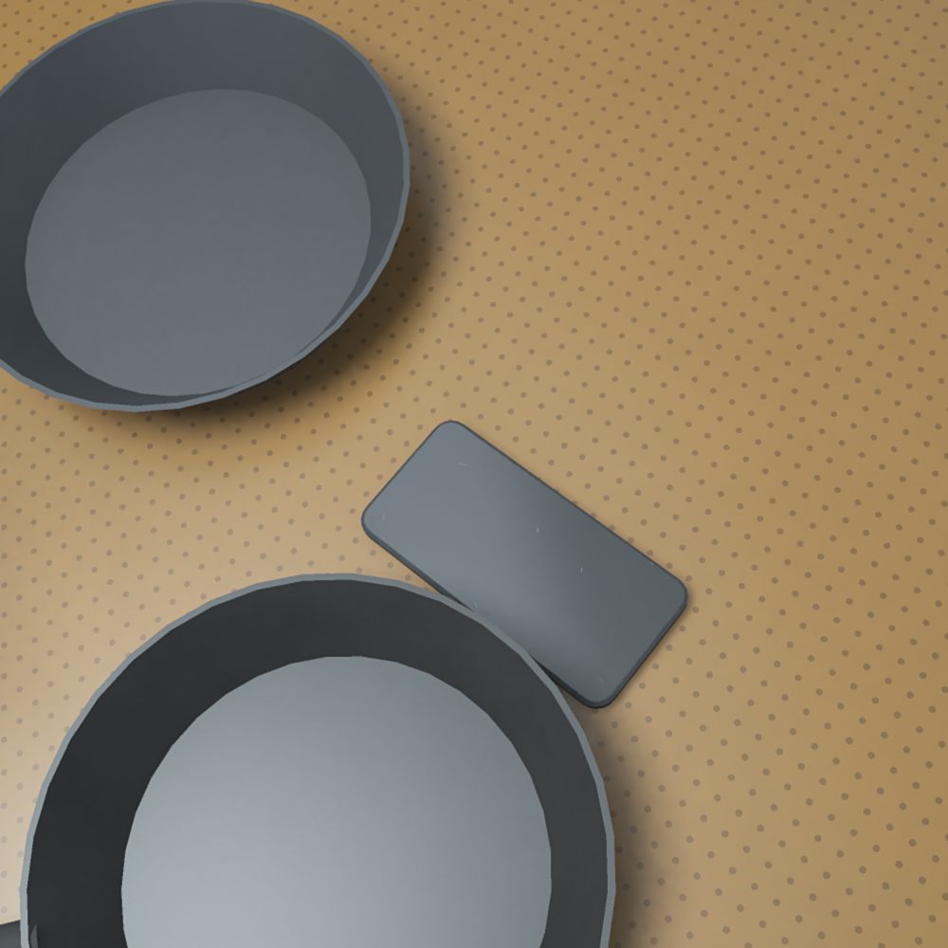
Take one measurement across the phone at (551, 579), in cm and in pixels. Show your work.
True span ~ 14.6 cm
Opposite edges: (403, 464), (649, 655)
Span in the image = sqrt((649 - 403)**2 + (655 - 464)**2) = 311 px
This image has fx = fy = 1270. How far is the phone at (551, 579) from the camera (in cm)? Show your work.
Depth = focal length * true span / span in the image = 1270 * 14.6 / 311 = 59.6 cm
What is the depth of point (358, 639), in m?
0.569
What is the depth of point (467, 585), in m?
0.579
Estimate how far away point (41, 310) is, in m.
0.662
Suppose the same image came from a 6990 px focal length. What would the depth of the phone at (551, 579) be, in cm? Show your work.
Depth = focal length * true span / span in the image = 6990 * 14.6 / 311 = 328.1 cm
